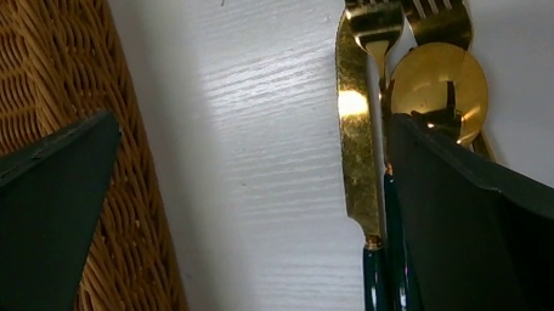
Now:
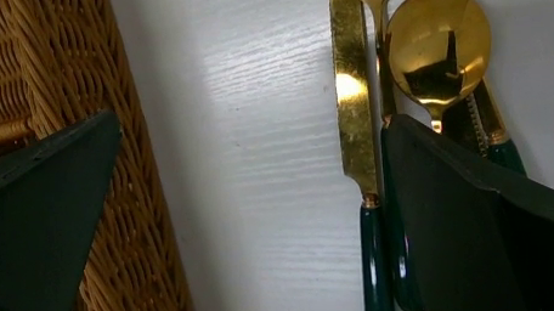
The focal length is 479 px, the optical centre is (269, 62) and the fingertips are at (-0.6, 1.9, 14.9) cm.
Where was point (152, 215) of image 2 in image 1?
[158, 251]
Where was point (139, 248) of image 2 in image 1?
[145, 284]
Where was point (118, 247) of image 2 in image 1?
[126, 283]
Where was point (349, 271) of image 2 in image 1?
[351, 309]
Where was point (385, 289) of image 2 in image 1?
out of view
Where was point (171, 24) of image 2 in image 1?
[181, 66]
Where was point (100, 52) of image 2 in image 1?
[110, 91]
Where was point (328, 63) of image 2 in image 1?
[333, 108]
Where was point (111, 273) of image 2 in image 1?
out of view
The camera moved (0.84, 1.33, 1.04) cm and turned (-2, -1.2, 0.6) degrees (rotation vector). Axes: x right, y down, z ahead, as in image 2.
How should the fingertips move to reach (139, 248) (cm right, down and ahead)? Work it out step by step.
Same point in image 1: (145, 284)
Lens distortion: small
Without the rotation = (145, 284) rotated by (2, 1.2, -0.6) degrees = (160, 264)
Shift in x = 160 − 139 = 21 px
Pixels from centre = 160 − 269 = -109 px
Depth = (focal length × move right − pixels from centre × move ahead) ÷ shift = (479 × 0.84 − (-109) × 1.04) ÷ 21 = (402.36 − (-113.36)) ÷ 21 = 515.72 ÷ 21 = 24.6 cm
Right of the camera = (x − centre x) × depth ÷ focal length = (139 − 269) × 24.6 ÷ 479 = -6.7 cm
Down from the camera = (y − centre y) × depth ÷ focal length = (248 − 62) × 24.6 ÷ 479 = 9.6 cm
From the fingertips = (right, down, depth) − fingertips = (-6.7, 9.6, 24.6) − (-0.6, 1.9, 14.9) = (-6.1, 7.7, 9.7) cm
Is that point where the fingertips would close? no
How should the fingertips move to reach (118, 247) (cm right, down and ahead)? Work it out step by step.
Same point in image 1: (126, 283)
Lens distortion: small
Without the rotation = (126, 283) rotated by (2, 1.2, -0.6) degrees = (141, 263)
Shift in x = 141 − 118 = 23 px
Pixels from centre = 141 − 269 = -128 px
Depth = (focal length × move right − pixels from centre × move ahead) ÷ shift = (479 × 0.84 − (-128) × 1.04) ÷ 23 = (402.36 − (-133.12)) ÷ 23 = 535.48 ÷ 23 = 23.3 cm
Right of the camera = (x − centre x) × depth ÷ focal length = (118 − 269) × 23.3 ÷ 479 = -7.3 cm
Down from the camera = (y − centre y) × depth ÷ focal length = (247 − 62) × 23.3 ÷ 479 = 9.0 cm
From the fingertips = (right, down, depth) − fingertips = (-7.3, 9.0, 23.3) − (-0.6, 1.9, 14.9) = (-6.7, 7.1, 8.4) cm
Is that point where the fingertips would close? no
